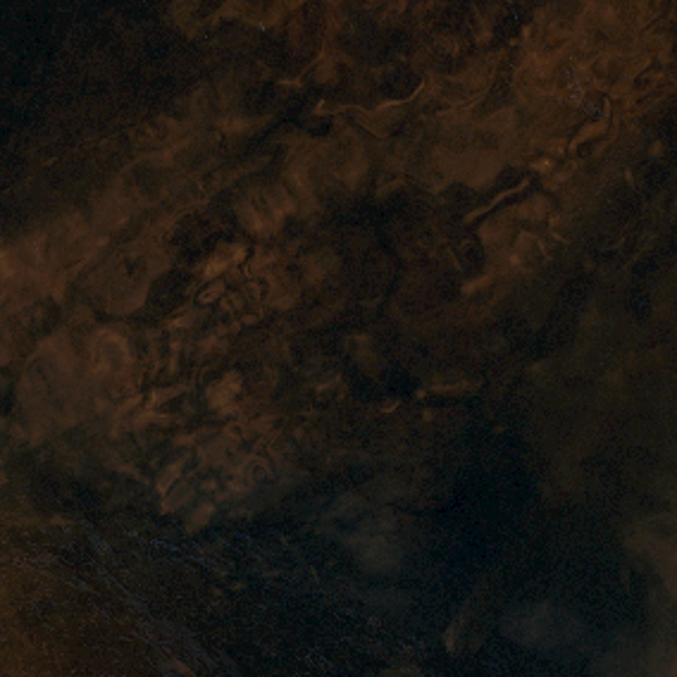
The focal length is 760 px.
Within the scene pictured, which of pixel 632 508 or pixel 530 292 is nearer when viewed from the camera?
pixel 530 292

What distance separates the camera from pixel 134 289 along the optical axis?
18.6ft

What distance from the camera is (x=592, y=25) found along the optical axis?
4895mm

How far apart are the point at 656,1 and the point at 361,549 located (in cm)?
475

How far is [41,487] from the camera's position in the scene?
5.53 metres

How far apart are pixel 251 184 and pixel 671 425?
404 cm

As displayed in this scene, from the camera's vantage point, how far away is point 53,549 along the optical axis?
4865mm

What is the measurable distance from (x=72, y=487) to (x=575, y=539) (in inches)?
175

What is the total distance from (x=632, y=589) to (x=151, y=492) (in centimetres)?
410

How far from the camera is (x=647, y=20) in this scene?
4.57 m

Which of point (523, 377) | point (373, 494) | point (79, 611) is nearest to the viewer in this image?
point (79, 611)

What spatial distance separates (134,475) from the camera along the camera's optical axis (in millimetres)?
5940

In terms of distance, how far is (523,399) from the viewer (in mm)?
6529

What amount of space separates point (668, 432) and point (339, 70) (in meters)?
3.79

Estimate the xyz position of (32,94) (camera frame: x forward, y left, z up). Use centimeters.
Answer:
(550, 232, 184)

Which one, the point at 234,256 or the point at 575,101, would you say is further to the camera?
the point at 234,256

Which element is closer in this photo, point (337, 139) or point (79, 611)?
point (79, 611)

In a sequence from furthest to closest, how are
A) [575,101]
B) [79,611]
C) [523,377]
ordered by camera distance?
[523,377]
[575,101]
[79,611]

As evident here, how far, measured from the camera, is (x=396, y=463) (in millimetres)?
6796

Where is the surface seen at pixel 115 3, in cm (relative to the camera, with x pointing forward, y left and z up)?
(545, 165, 244)

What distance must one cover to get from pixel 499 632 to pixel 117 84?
19.2ft

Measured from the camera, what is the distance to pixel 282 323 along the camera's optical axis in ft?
20.1

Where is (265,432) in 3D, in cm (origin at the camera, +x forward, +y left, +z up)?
(645, 65, -81)
